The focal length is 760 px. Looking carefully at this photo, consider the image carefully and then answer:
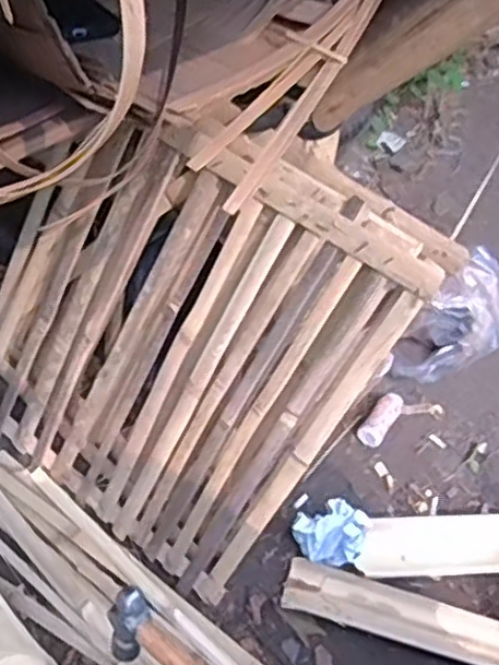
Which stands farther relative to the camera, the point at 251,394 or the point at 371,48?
the point at 251,394

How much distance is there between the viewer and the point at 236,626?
934 millimetres

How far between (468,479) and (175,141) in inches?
24.32

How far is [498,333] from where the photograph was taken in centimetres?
122.3

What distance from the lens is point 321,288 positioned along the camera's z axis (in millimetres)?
841

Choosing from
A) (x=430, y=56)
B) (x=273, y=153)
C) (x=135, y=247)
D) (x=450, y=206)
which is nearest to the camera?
(x=273, y=153)

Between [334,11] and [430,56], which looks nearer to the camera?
[334,11]

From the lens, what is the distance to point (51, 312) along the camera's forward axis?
1.014m

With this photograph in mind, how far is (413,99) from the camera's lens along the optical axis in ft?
5.282

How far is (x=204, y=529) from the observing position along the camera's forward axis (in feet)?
3.111

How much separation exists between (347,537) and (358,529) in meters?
0.025

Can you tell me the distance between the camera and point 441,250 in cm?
79.8

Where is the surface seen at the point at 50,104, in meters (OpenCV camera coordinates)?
(-0.144, -0.164, 0.548)

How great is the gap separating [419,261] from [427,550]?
428mm

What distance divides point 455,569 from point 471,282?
44.0cm

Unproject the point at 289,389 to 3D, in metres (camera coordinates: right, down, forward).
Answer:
(0.046, 0.066, 0.881)

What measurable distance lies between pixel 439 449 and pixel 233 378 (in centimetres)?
38.3

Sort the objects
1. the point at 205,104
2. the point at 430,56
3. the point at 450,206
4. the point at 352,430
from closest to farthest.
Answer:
the point at 205,104 < the point at 430,56 < the point at 352,430 < the point at 450,206

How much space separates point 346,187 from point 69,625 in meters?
0.613

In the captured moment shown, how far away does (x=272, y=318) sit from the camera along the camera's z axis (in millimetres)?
879

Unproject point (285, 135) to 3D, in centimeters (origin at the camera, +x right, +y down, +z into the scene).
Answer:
(2.5, -14.4, 57.2)

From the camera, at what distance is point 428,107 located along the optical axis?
1619 mm

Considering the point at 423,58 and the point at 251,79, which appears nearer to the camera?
the point at 251,79
